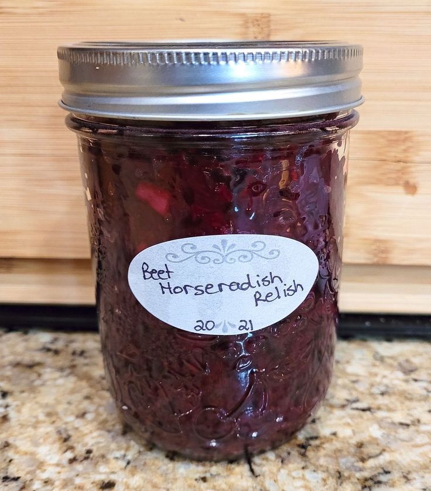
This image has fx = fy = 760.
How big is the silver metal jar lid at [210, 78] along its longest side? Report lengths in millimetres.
68

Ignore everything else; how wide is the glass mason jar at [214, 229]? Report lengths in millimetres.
62

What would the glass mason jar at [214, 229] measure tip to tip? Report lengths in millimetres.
103

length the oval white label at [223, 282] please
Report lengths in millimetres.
47

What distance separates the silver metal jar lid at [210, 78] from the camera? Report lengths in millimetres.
168

